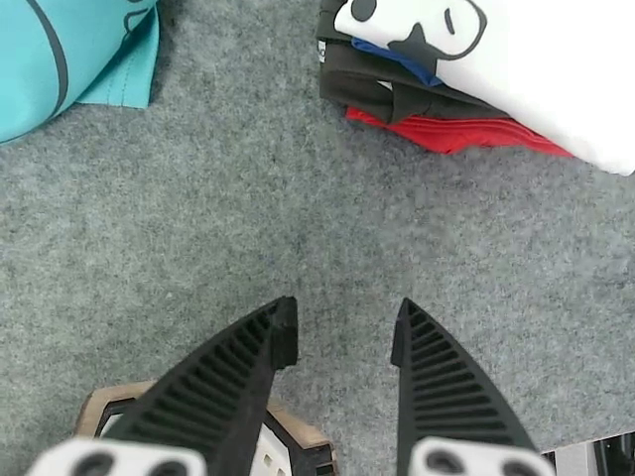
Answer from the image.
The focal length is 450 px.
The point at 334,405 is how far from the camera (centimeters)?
The distance from the camera to the point at 334,405 is 25.7 centimeters.
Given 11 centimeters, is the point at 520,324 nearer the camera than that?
No.
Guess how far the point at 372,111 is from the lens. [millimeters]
The range from the camera to the point at 372,111 is 212 millimeters.
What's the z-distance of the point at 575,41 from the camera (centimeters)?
The distance from the camera to the point at 575,41 is 17.7 centimeters.
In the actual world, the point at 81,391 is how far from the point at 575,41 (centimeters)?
The distance separating the point at 81,391 and the point at 575,41 is roughly 28.1 centimeters.
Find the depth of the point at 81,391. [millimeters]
The camera sees the point at 81,391 at a depth of 234 millimeters.
